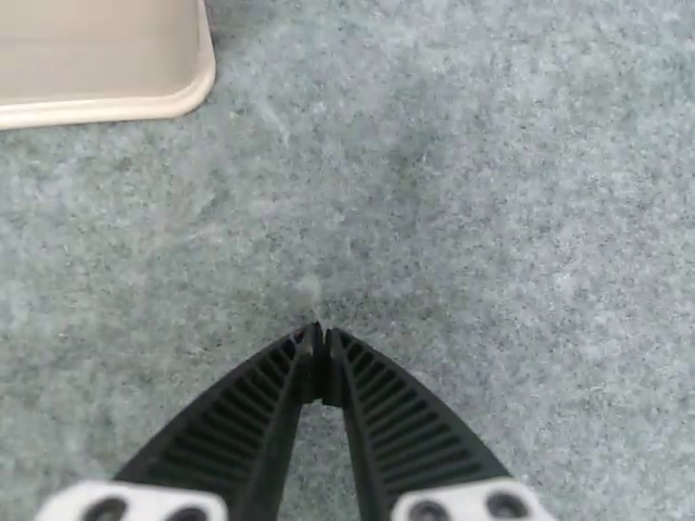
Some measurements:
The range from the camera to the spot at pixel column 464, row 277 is 16 centimetres.
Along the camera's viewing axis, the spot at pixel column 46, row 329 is 13 centimetres out.
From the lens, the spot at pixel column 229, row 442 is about 9 centimetres away.
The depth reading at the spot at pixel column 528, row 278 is 16 centimetres.
